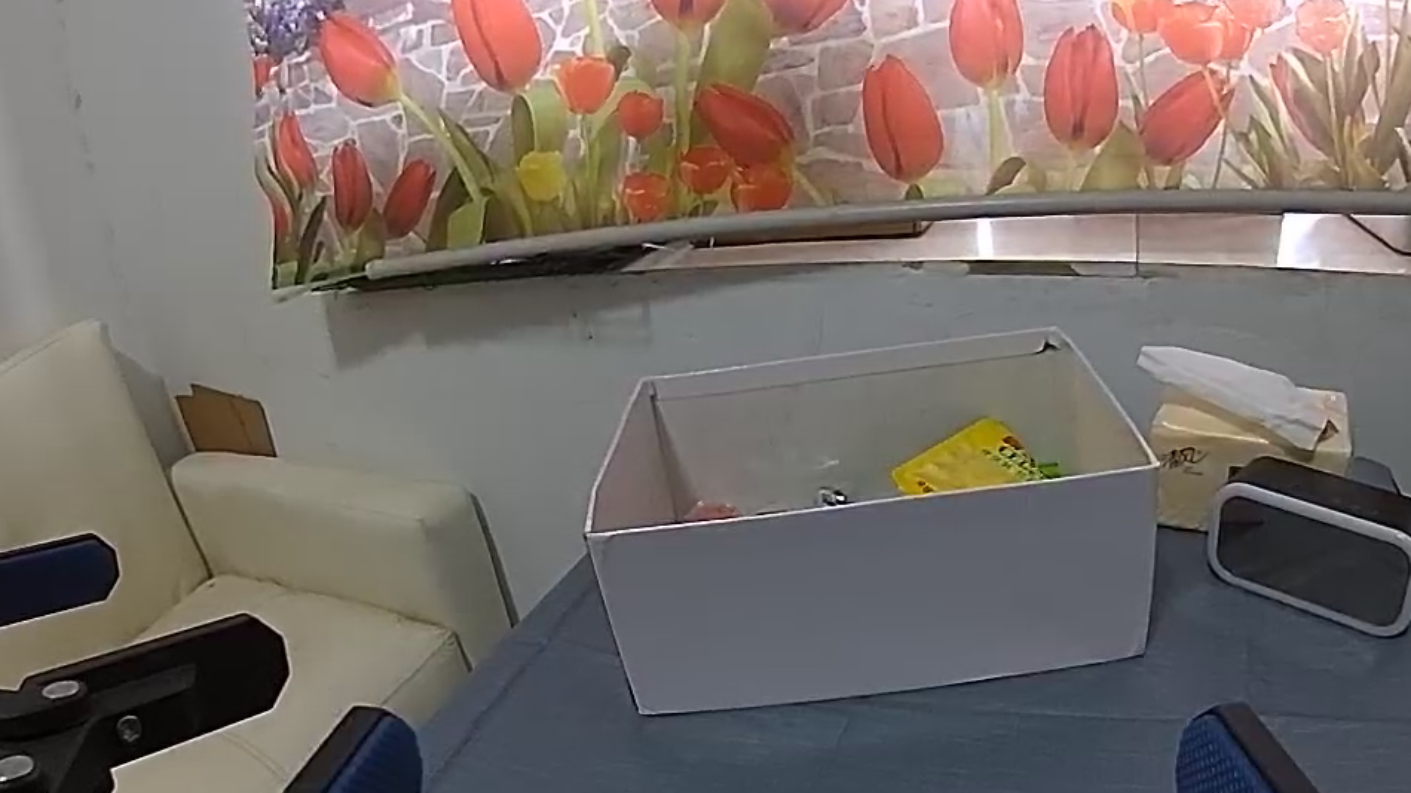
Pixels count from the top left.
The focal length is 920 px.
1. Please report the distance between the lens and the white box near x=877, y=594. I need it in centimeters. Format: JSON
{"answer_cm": 44.8}
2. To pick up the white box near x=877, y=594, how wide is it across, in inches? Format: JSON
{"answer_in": 10.9}
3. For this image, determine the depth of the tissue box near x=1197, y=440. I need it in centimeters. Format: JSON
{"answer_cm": 53.2}
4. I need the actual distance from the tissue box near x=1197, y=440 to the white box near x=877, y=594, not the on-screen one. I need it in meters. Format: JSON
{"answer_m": 0.241}
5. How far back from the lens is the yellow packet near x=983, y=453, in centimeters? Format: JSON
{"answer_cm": 58.0}
